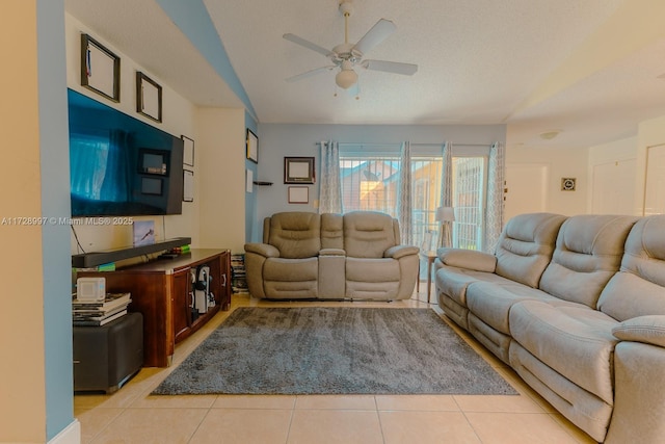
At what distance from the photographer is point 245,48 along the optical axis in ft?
9.35

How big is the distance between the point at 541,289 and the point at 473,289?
645 millimetres

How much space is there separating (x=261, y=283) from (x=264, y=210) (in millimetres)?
1448

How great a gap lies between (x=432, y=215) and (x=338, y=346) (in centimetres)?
295

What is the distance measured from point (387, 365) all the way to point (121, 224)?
2.29 meters

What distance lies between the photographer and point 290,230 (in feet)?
12.7

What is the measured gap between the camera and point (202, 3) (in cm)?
235

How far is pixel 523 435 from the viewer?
4.44 ft

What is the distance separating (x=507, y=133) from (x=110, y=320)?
5.51m

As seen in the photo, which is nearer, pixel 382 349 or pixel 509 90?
pixel 382 349

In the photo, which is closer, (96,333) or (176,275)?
(96,333)

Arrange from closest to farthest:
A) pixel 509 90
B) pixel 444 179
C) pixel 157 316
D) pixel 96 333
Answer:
pixel 96 333 → pixel 157 316 → pixel 509 90 → pixel 444 179

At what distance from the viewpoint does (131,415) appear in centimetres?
147

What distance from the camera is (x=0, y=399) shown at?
107 cm

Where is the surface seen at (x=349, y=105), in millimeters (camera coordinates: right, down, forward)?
(235, -1595, 3826)

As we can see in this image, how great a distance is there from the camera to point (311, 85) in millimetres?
3420

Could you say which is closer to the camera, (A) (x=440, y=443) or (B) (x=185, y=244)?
(A) (x=440, y=443)

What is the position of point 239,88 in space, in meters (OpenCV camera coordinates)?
(-1.11, -1.58, 3.32)

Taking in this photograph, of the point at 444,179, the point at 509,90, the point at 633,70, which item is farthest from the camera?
the point at 444,179

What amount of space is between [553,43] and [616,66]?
57 centimetres

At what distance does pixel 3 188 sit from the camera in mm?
1057

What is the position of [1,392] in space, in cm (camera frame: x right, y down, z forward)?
(-127, 65, 107)

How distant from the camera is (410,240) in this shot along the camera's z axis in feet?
13.8
